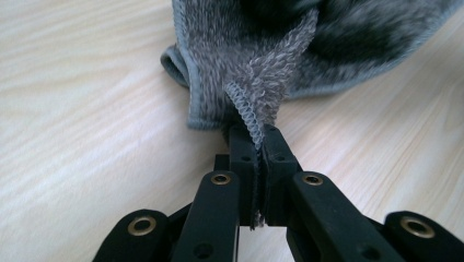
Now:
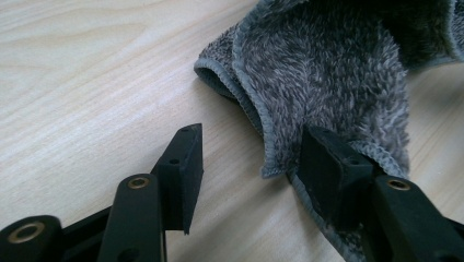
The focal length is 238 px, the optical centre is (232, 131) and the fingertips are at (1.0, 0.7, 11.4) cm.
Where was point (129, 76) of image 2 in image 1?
[113, 117]
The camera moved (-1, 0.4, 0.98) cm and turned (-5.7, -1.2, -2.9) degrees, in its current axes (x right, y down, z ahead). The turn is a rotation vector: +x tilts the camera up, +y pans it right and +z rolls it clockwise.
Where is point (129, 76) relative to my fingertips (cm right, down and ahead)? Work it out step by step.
Match in image 1: (113, 117)
Lens distortion: small
Without the rotation = (113, 117) rotated by (5.7, 1.2, 2.9) degrees = (119, 87)
Parallax in y = 87 - 76 = 11 px
Pixels from centre = 87 - 131 = -44 px
Depth = (focal length · move down - pixels from centre · move ahead) / parallax = (238 · 0.4 - (-44) · 0.98) / 11 = (95.2 - (-43.12)) / 11 = 138.32 / 11 = 12.6 cm
Right of the camera = (x - centre x) · depth / focal length = (129 - 232) · 12.6 / 238 = -5.5 cm
Down from the camera = (y - centre y) · depth / focal length = (76 - 131) · 12.6 / 238 = -2.9 cm
Offset = (right, down, depth) - fingertips = (-5.5, -2.9, 12.6) - (1.0, 0.7, 11.4) = (-6.5, -3.6, 1.2) cm
If I closed now, would that point be between the fingertips? no
